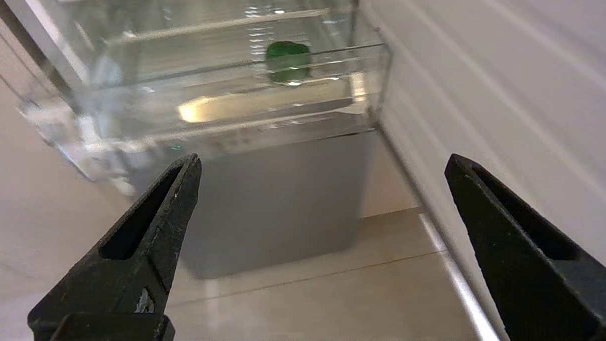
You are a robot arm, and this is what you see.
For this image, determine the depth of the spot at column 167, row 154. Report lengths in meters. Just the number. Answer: 0.462
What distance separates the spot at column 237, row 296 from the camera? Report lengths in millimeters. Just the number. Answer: 1172
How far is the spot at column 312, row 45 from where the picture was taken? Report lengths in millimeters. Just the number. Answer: 672
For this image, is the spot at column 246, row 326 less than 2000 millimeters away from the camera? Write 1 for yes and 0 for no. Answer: 1
